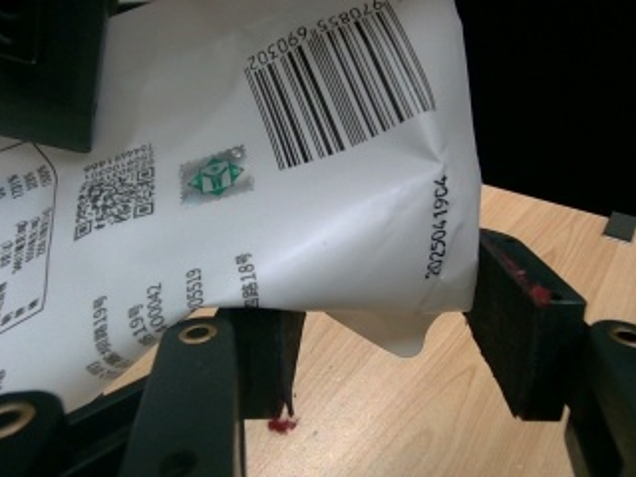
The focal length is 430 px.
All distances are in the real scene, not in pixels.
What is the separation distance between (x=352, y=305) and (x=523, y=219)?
33.5cm

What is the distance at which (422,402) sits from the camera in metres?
0.213

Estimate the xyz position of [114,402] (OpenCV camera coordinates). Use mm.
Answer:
(-29, 24, 63)

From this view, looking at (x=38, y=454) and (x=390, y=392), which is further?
(x=390, y=392)

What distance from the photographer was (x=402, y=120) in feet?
0.225

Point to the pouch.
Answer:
(221, 169)

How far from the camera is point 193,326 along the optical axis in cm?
6.8

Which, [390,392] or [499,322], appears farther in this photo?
[390,392]

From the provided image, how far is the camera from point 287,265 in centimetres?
6.6

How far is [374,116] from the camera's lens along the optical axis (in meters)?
0.070

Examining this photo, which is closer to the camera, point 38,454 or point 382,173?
point 38,454

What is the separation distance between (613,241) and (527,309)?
32.6cm

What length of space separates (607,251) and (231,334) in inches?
13.45

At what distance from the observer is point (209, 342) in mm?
64

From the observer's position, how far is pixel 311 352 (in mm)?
245

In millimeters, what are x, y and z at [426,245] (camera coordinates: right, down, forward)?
(18, 1, 71)

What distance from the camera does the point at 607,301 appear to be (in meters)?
0.269
